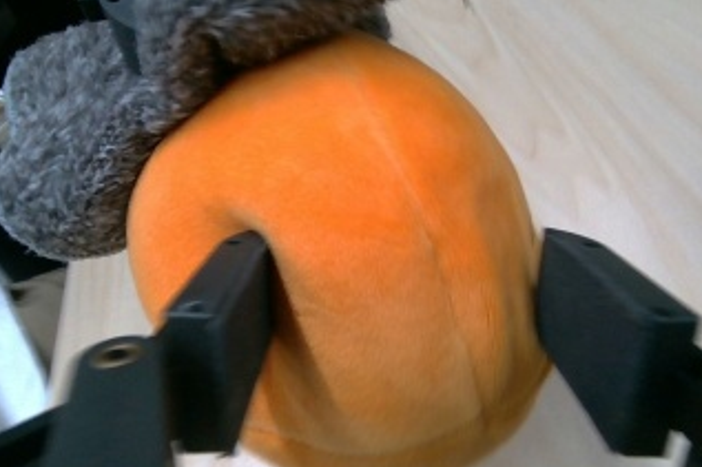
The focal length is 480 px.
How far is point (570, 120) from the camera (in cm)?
25.2
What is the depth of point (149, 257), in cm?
10.1
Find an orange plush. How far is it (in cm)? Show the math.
Position in the image: (337, 156)
Edge pixels: (222, 93), (490, 451)
Span in pixels = sqrt((490 - 222)**2 + (451 - 93)**2) = 447 px
True span ~ 9.9 cm
Distance from the camera = focal length * true span / span in pixels = 480 * 9.9 / 447 = 10.6 cm
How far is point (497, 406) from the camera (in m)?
0.100
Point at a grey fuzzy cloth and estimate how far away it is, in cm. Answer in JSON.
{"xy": [226, 12], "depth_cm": 9.7}
